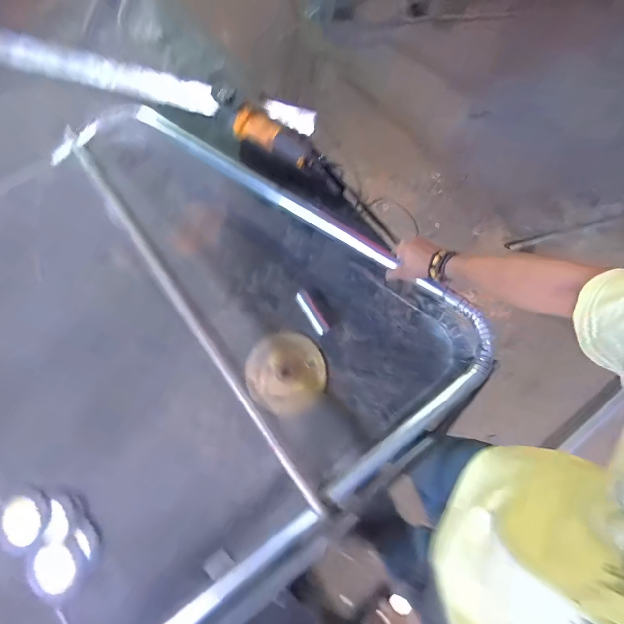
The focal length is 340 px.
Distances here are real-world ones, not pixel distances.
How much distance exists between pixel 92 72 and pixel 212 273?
24.69 inches

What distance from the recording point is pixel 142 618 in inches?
25.95

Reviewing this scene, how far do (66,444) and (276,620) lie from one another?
0.777 m

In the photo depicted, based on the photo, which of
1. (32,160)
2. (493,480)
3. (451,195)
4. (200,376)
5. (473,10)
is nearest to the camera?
(493,480)

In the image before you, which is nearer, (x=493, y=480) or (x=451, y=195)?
(x=493, y=480)

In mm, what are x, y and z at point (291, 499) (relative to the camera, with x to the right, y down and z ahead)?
(-41, 377, 677)

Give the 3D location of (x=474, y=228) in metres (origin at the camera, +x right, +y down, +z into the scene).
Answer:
(0.748, -0.385, 1.548)

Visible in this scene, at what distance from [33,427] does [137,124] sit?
0.732 m

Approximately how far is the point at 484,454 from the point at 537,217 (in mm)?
1429

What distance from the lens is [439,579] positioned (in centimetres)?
48.7

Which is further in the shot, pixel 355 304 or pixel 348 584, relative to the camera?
pixel 348 584

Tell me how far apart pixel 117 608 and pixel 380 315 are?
0.798 m

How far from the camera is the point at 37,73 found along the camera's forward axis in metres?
0.876

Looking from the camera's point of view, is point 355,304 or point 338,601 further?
point 338,601

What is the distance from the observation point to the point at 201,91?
32.32 inches

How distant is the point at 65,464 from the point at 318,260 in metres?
0.692

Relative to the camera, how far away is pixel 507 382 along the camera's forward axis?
1310 mm

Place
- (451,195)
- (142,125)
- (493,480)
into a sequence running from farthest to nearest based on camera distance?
(451,195) > (142,125) > (493,480)

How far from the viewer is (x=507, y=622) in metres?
0.340

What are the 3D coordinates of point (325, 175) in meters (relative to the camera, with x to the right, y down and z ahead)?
(0.035, -0.351, 0.869)

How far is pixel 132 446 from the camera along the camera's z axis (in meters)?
0.722

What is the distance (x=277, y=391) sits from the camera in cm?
74.3

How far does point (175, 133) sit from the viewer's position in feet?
2.609
